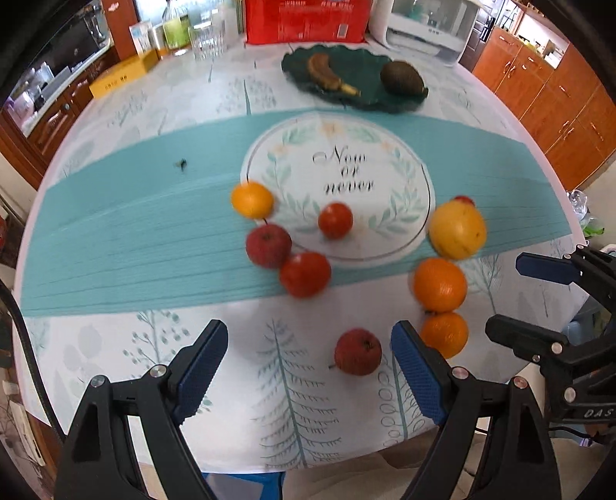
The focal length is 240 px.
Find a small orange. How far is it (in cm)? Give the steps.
Pixel: (251, 200)
Endpoints: (232, 190), (273, 211)
Size in pixels = sqrt((273 - 232)^2 + (211 - 190)^2) = 46 px
True size: about 3.7 cm
Depth = focal length * true size / size in pixels = 240 * 3.7 / 46 = 19.3 cm
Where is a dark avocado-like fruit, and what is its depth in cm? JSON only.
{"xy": [402, 78], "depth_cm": 24.4}
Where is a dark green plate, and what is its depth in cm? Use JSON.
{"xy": [369, 61], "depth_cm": 31.6}
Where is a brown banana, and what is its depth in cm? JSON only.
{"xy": [331, 75], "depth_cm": 24.3}
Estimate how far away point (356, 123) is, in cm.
25.3
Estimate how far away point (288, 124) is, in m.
0.24
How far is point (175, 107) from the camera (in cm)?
26.0
